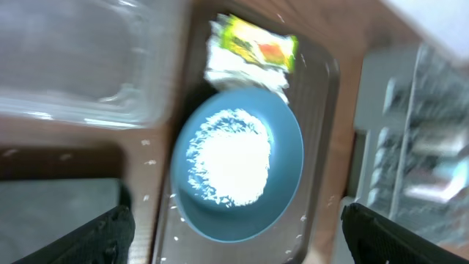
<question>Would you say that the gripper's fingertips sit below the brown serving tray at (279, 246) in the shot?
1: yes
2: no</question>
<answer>2</answer>
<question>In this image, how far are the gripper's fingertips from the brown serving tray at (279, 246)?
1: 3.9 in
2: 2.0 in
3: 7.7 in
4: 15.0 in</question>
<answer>4</answer>
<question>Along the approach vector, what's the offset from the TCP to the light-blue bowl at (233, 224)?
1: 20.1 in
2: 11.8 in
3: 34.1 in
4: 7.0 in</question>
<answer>4</answer>
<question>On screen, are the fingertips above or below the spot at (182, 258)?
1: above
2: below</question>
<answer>1</answer>
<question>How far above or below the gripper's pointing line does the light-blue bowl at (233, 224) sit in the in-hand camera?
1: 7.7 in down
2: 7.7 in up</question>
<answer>1</answer>
